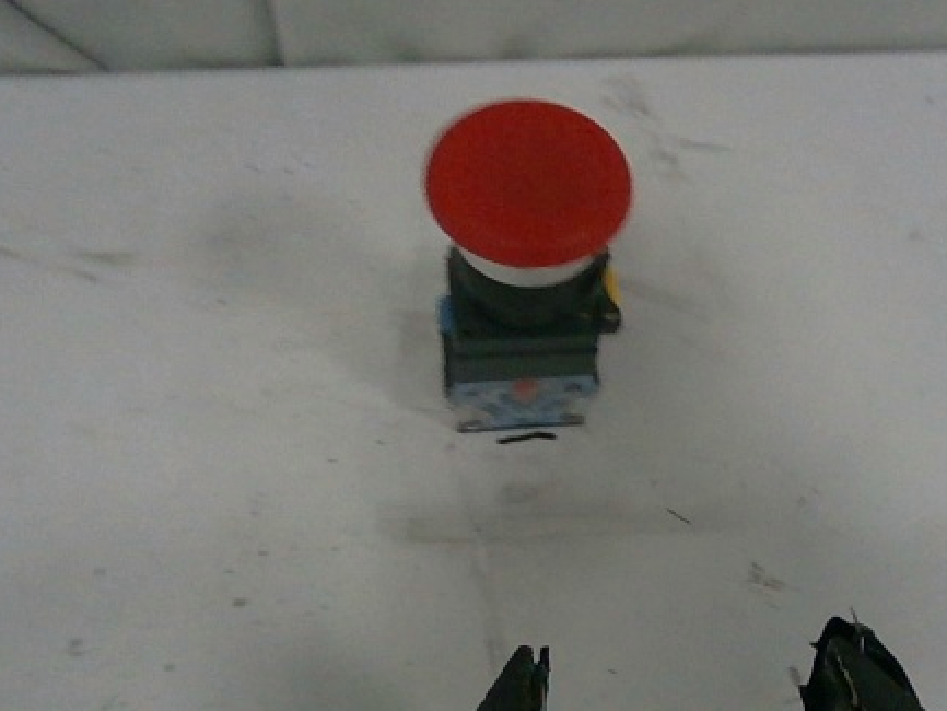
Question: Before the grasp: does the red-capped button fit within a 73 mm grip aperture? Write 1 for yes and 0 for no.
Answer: 1

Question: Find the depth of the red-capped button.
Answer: 159 mm.

